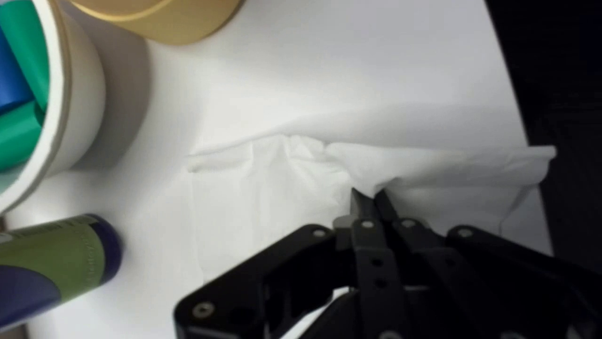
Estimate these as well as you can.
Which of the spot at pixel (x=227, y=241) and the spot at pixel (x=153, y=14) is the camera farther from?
The spot at pixel (x=227, y=241)

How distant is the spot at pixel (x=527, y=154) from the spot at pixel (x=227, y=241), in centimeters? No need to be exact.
17 cm

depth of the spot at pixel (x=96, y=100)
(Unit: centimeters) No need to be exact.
20 cm

